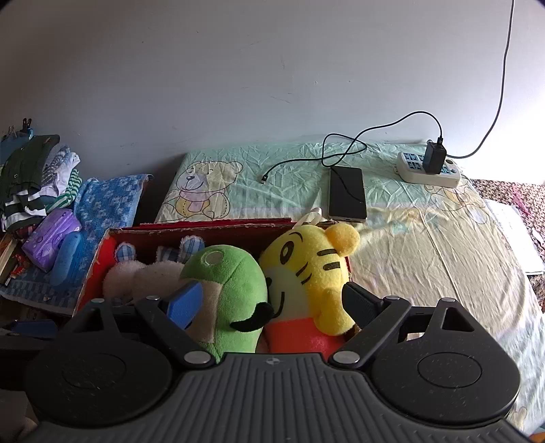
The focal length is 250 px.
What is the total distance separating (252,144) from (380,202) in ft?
1.16

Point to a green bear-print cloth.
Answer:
(272, 177)

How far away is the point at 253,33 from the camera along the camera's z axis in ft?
1.43

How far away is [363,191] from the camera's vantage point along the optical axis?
48.3cm

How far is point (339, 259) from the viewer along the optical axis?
200 mm

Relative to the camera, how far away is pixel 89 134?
1.831 feet

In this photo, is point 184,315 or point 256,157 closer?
point 184,315

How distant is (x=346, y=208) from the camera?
1.486ft

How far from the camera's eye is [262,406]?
0.132 ft

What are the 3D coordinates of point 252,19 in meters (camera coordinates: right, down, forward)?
(-0.046, -0.426, 0.413)

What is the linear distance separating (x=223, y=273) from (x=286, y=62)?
0.51 m

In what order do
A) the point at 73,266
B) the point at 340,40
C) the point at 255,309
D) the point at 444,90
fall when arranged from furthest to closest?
the point at 444,90
the point at 340,40
the point at 73,266
the point at 255,309

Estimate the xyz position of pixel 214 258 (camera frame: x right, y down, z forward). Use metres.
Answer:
(-0.044, 0.027, 0.179)

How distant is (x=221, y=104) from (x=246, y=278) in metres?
0.51

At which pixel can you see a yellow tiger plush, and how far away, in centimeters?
(313, 265), 19.8 centimeters

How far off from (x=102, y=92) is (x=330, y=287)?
0.69m

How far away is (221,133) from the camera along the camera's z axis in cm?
61.2

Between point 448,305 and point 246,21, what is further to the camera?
point 246,21

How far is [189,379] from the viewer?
0.05 metres
